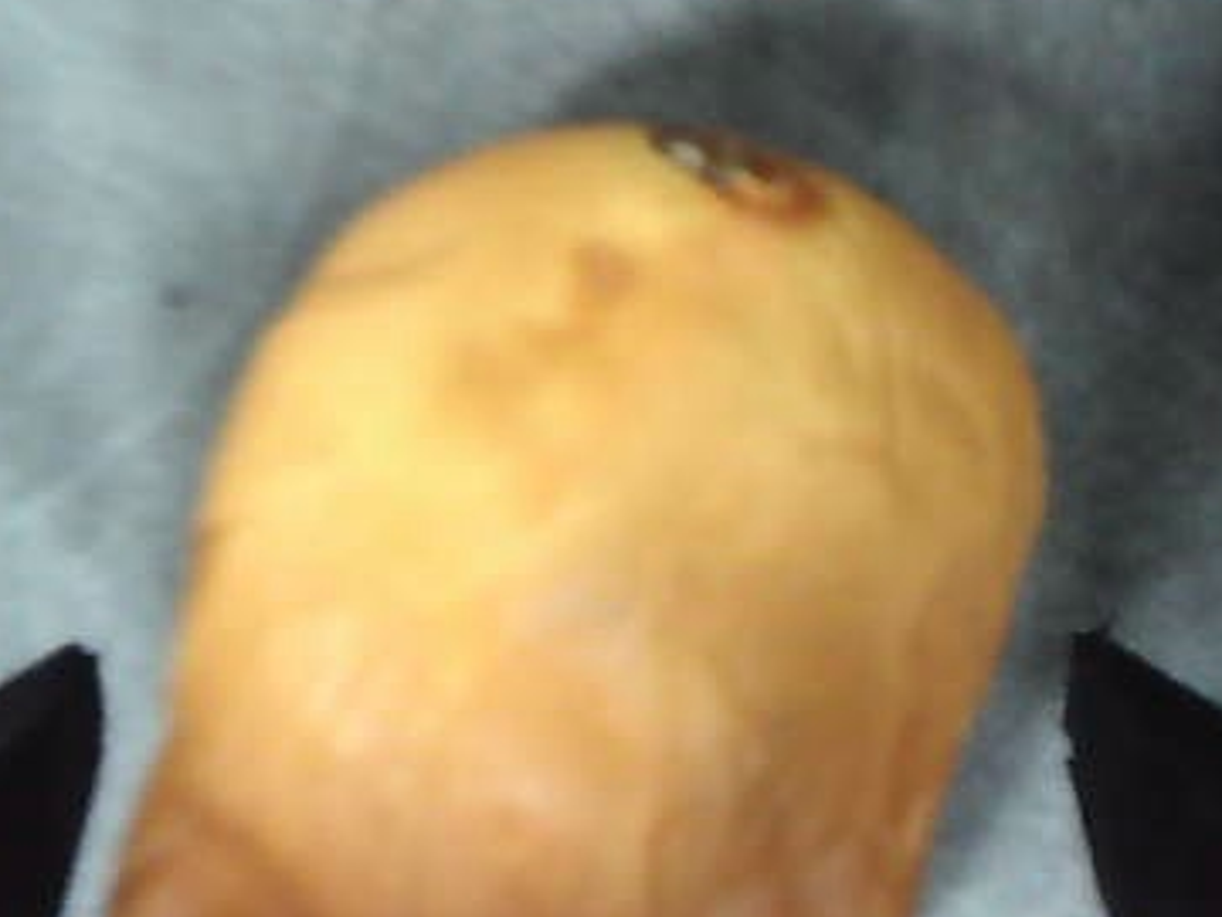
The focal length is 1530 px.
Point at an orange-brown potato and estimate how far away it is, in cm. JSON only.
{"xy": [626, 483], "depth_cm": 7.7}
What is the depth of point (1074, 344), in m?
0.119
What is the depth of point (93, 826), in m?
0.141
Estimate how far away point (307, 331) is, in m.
0.088
